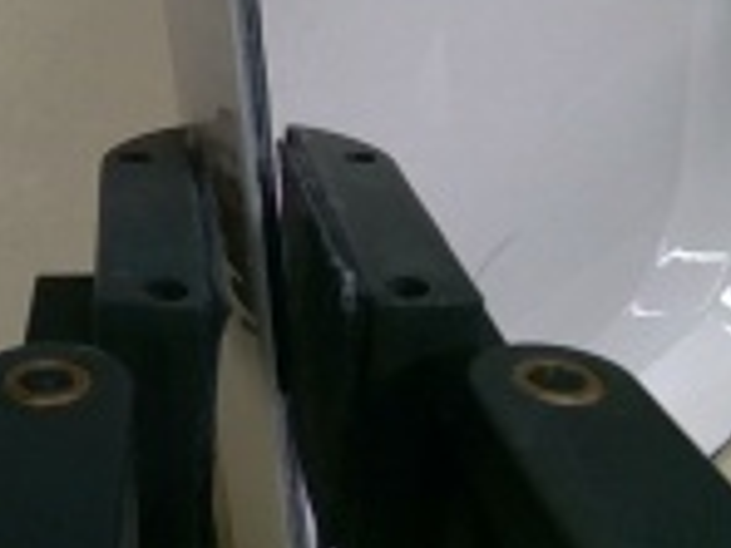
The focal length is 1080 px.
Between pixel [200, 209] and pixel [600, 71], the one that comes first in depth is pixel [200, 209].
Relative to the camera, pixel [521, 76] sits at a depth of 0.160 m.
The distance from the camera to pixel [358, 264] is 0.084 m.
Straight-line distance, pixel [358, 264] to pixel [521, 76]: 0.084 m.
The camera sees pixel [27, 372] at a depth of 0.070 m.
